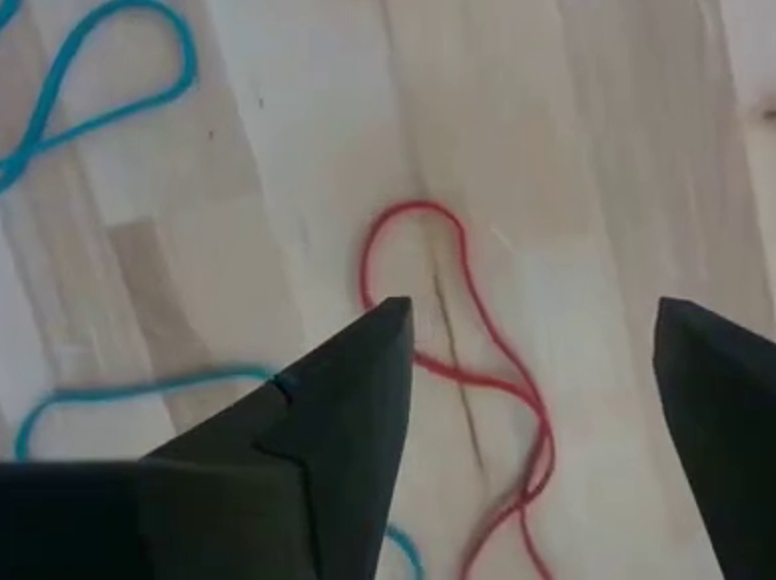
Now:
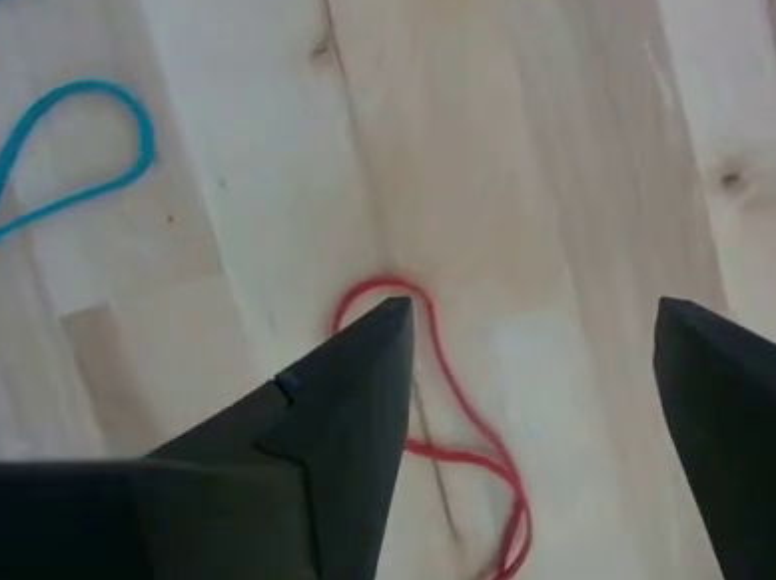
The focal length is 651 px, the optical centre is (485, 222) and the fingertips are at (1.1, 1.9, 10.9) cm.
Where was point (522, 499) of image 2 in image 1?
[546, 426]
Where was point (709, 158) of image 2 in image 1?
[751, 93]
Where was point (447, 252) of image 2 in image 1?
[480, 178]
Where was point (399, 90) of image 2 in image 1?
[436, 17]
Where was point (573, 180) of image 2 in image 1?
[608, 111]
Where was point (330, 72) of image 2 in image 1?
out of view
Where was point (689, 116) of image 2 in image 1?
[732, 50]
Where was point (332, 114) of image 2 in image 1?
[368, 38]
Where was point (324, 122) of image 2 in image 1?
[360, 46]
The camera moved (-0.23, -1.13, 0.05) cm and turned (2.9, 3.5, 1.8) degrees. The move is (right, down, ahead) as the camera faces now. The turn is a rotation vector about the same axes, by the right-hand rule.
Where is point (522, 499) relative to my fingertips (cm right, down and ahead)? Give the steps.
Same point in image 1: (546, 426)
Lens distortion: small
Corrected for the turn = (546, 426) rotated by (-2.9, -3.5, -1.8) degrees = (514, 460)
Parallax in y = 460 − 499 = -39 px
Pixels from centre = 460 − 222 = 238 px
Depth = (focal length × move down − pixels from centre × move ahead) ÷ parallax = (651 × (-1.13) − 238 × 0.05) ÷ (-39) = (-735.63 − 11.9) ÷ (-39) = -747.53 ÷ (-39) = 19.2 cm
Right of the camera = (x − centre x) × depth ÷ focal length = (522 − 485) × 19.2 ÷ 651 = 1.1 cm
Down from the camera = (y − centre y) × depth ÷ focal length = (499 − 222) × 19.2 ÷ 651 = 8.2 cm
Offset = (right, down, depth) − fingertips = (1.1, 8.2, 19.2) − (1.1, 1.9, 10.9) = (0.0, 6.3, 8.3) cm
Would the fingertips close on that exact spot? no
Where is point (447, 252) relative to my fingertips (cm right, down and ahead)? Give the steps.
Same point in image 1: (480, 178)
Lens distortion: small
Corrected for the turn = (480, 178) rotated by (-2.9, -3.5, -1.8) degrees = (439, 212)
Parallax in y = 212 − 252 = -40 px
Pixels from centre = 212 − 222 = -10 px
Depth = (focal length × move down − pixels from centre × move ahead) ÷ parallax = (651 × (-1.13) − (-10) × 0.05) ÷ (-40) = (-735.63 − (-0.5)) ÷ (-40) = -735.13 ÷ (-40) = 18.4 cm
Right of the camera = (x − centre x) × depth ÷ focal length = (447 − 485) × 18.4 ÷ 651 = -1.1 cm
Down from the camera = (y − centre y) × depth ÷ focal length = (252 − 222) × 18.4 ÷ 651 = 0.8 cm
Offset = (right, down, depth) − fingertips = (-1.1, 0.8, 18.4) − (1.1, 1.9, 10.9) = (-2.2, -1.1, 7.5) cm
Would the fingertips close on that exact spot? no
